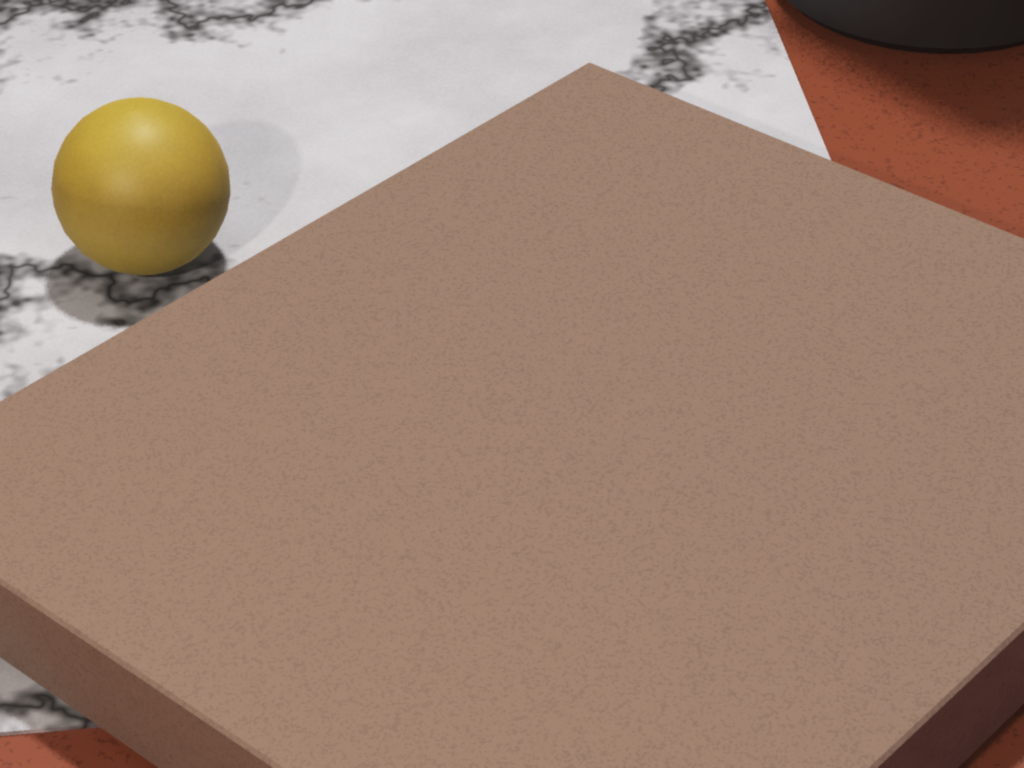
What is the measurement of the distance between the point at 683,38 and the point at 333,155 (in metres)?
0.12

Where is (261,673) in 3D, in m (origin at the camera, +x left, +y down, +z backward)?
(0.048, 0.056, -0.473)

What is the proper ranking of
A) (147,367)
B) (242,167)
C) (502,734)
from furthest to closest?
(242,167) → (147,367) → (502,734)

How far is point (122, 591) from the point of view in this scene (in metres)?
0.49

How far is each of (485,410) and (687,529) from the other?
59mm

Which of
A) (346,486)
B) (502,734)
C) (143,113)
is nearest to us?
(502,734)

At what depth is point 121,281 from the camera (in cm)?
62.9

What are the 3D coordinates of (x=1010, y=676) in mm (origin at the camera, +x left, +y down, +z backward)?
(-98, 58, -485)

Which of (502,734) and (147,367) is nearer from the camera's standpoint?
(502,734)

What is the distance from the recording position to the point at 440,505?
0.51 meters

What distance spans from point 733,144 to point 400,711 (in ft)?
0.72

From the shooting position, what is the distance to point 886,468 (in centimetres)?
52.1

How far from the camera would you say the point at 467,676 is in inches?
18.57

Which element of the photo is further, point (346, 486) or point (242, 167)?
point (242, 167)

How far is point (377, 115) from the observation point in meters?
0.69

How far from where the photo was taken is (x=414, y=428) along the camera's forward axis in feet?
1.76

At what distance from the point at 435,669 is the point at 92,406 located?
117 mm

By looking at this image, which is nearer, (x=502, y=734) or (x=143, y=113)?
(x=502, y=734)

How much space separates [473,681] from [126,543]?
3.29 inches

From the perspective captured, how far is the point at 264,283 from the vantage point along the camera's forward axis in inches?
22.93

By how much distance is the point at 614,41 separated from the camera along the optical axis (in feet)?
2.39

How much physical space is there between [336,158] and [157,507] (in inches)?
7.29

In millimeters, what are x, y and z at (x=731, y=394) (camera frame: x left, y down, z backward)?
(-48, 2, -543)
